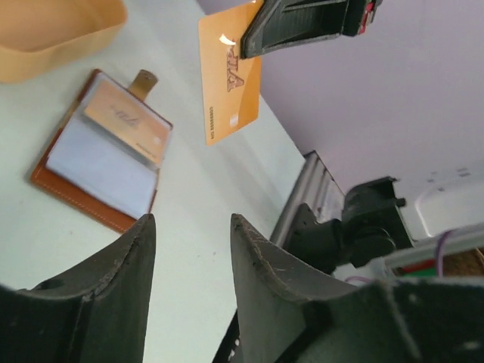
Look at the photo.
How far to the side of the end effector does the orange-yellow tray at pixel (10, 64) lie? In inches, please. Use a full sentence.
The left/right displacement of the orange-yellow tray at pixel (10, 64) relative to the tool tip is 5.2 in to the left.

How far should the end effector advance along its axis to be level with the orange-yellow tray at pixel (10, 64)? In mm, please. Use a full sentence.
Ignoring sideways offset, the orange-yellow tray at pixel (10, 64) is ahead of the fingertips along the gripper's pointing direction by 133 mm.

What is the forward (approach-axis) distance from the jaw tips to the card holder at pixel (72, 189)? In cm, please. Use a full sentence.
Moving straight along its axis, the tool tip reaches the level of the card holder at pixel (72, 189) after 7.5 cm.

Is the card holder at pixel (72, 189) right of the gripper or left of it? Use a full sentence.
The lateral correction needed for the card holder at pixel (72, 189) is to the left.

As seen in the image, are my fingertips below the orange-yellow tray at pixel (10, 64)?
Yes.

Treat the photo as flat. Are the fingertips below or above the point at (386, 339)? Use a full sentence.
In the photo, the fingertips are above the point at (386, 339).

